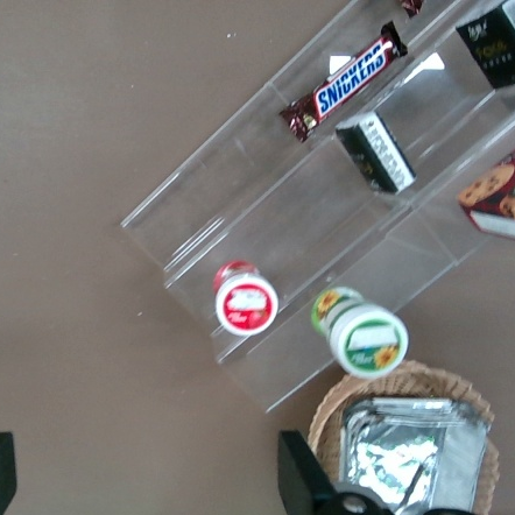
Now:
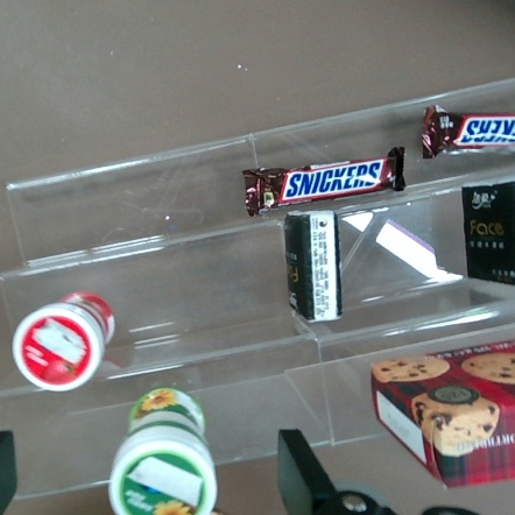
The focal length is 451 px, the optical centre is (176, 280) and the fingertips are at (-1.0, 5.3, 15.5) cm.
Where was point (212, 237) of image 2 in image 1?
[291, 174]
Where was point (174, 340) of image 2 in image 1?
[306, 259]
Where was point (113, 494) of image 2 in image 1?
[344, 363]
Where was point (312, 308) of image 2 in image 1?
[393, 184]
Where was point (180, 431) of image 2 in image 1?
[361, 307]
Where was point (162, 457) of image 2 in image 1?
[362, 326]
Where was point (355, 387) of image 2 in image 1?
[451, 218]
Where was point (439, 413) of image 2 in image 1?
out of view
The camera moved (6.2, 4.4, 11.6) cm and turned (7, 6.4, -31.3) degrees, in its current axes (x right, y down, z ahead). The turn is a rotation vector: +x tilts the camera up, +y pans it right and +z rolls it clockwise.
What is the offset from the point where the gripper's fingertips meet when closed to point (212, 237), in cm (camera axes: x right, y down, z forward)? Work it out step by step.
Same point in image 1: (291, 174)
Lens distortion: small
With the camera's turn undone = (291, 174) rotated by (-7, -6.4, 31.3) degrees = (262, 289)
Parallax in y = 289 - 237 = 52 px
Pixels from centre = 289 - 280 = 9 px
Depth = (focal length * move down - pixels from centre * move ahead) / parallax = (451 * 4.4 - 9 * 11.6) / 52 = (1984.4 - 104.4) / 52 = 1880 / 52 = 36.2 cm
Right of the camera = (x - centre x) * depth / focal length = (212 - 176) * 36.2 / 451 = 2.9 cm
Down from the camera = (y - centre y) * depth / focal length = (237 - 280) * 36.2 / 451 = -3.5 cm
From the fingertips = (right, down, depth) - fingertips = (2.9, -3.5, 36.2) - (-1.0, 5.3, 15.5) = (3.9, -8.8, 20.7) cm
Between the fingers? no
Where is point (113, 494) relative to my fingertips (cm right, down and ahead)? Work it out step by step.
Same point in image 1: (344, 363)
Lens distortion: small
With the camera's turn undone = (344, 363) rotated by (-7, -6.4, 31.3) degrees = (214, 480)
Parallax in x = 214 - 113 = 101 px
Pixels from centre = 214 - 176 = 38 px
Depth = (focal length * move right - pixels from centre * move ahead) / parallax = (451 * 6.2 - 38 * 11.6) / 101 = (2796.2 - 440.8) / 101 = 2355.4 / 101 = 23.3 cm
Right of the camera = (x - centre x) * depth / focal length = (113 - 176) * 23.3 / 451 = -3.3 cm
Down from the camera = (y - centre y) * depth / focal length = (494 - 280) * 23.3 / 451 = 11.1 cm
From the fingertips = (right, down, depth) - fingertips = (-3.3, 11.1, 23.3) - (-1.0, 5.3, 15.5) = (-2.3, 5.8, 7.8) cm
Between the fingers? no
